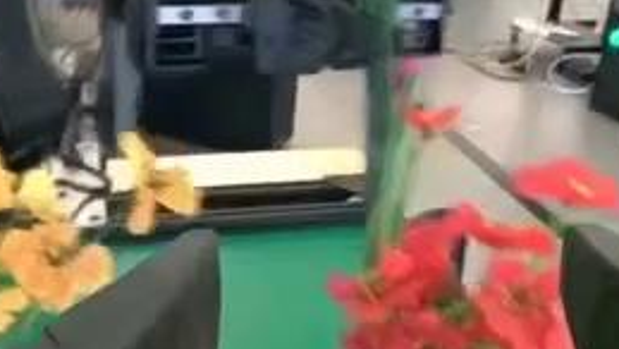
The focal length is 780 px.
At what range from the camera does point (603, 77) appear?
353.5cm

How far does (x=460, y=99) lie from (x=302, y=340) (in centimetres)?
306.7

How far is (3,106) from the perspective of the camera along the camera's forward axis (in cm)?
64.4

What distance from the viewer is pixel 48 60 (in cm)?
67.0

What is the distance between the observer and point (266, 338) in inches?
24.52

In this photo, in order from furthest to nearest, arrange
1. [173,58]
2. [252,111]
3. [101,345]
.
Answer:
[252,111] > [173,58] > [101,345]

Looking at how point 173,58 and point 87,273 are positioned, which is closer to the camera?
point 87,273

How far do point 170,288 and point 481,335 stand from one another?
19.4 cm

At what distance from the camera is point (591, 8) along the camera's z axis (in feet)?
14.64

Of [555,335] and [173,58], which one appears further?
[173,58]

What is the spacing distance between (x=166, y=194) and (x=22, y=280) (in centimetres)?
5.3

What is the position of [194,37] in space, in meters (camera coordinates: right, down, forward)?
(-0.060, -0.072, 0.401)

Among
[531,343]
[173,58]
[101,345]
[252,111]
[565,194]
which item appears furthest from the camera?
[252,111]

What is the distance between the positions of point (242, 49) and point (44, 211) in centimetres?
16.4

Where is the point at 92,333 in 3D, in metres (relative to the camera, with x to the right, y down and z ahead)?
(-0.020, 0.015, 0.073)

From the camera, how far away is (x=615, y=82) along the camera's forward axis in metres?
3.47

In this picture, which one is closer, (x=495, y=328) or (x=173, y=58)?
(x=495, y=328)

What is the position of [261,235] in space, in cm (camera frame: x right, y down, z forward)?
(-4.7, 5.9, 76.2)

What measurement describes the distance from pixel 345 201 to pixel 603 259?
718mm

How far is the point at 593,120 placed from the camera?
11.392ft

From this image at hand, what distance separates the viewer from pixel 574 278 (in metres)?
0.10

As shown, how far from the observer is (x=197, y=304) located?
93mm

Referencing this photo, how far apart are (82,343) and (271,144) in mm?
2726
